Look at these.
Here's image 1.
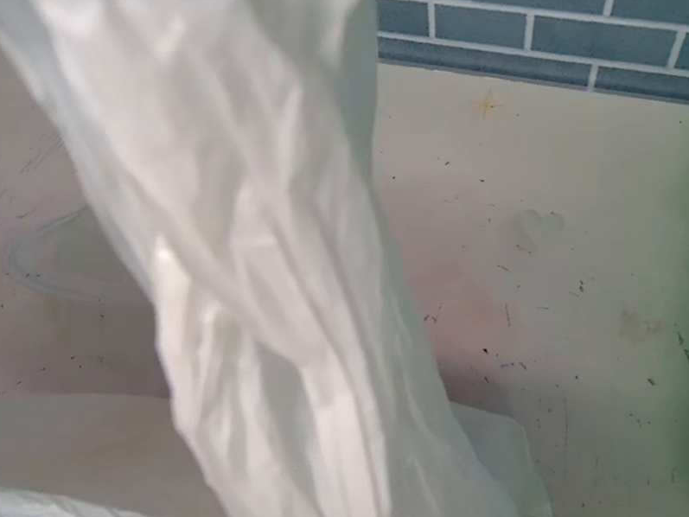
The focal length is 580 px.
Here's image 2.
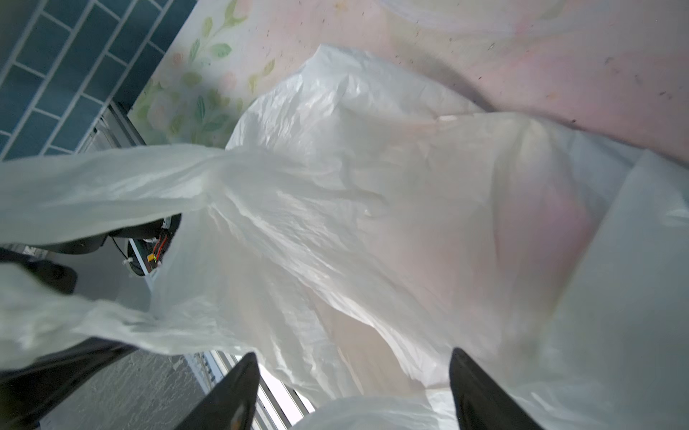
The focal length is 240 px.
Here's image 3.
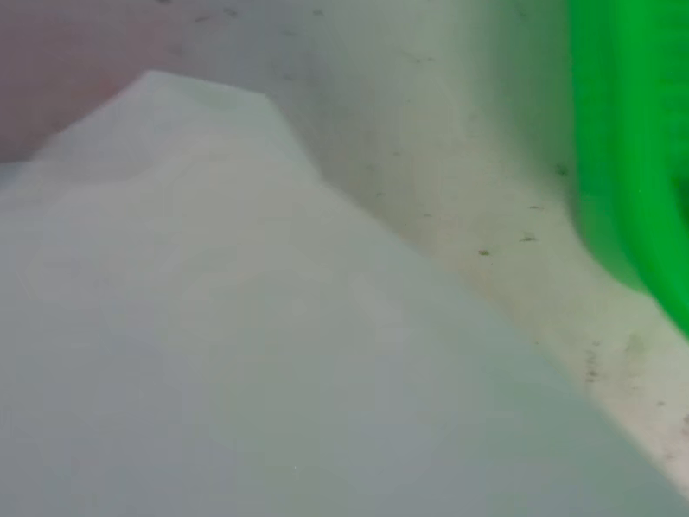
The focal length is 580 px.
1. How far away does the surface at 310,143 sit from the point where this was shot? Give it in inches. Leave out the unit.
9.4
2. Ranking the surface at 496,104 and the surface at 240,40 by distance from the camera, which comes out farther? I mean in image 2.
surface at 240,40
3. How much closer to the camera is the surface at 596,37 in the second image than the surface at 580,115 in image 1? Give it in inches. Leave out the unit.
10.0
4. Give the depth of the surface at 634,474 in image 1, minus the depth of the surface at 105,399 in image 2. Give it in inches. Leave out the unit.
-3.4
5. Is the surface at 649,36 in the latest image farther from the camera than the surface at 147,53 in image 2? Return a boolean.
False
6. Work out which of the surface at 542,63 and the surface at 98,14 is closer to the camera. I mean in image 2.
surface at 542,63
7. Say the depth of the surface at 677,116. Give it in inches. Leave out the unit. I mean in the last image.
9.8
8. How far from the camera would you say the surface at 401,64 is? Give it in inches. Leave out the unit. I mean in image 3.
9.7
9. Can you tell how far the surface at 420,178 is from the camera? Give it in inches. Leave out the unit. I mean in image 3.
9.5
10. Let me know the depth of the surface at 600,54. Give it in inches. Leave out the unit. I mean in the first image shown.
20.4
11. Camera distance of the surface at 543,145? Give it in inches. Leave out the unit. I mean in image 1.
19.1
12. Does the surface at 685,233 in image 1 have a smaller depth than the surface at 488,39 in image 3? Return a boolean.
False
